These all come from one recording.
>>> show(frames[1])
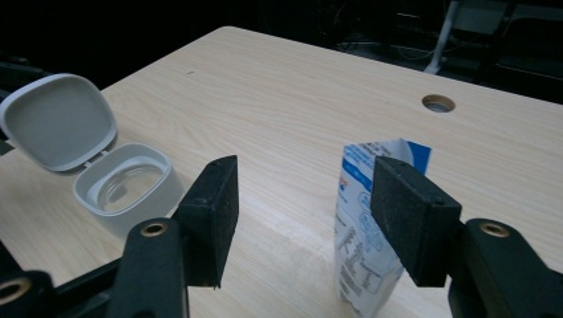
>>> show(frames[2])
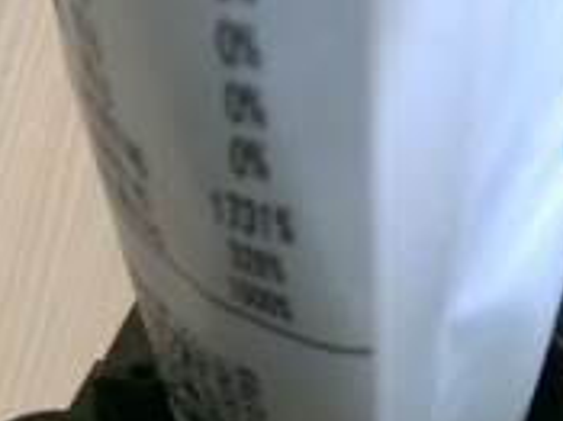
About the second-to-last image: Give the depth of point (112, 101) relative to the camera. Roughly 52.5 cm.
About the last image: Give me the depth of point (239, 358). Roughly 6.0 cm.
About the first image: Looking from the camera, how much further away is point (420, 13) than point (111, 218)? Roughly 161.1 cm.
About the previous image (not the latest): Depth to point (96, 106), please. Roughly 26.3 cm.
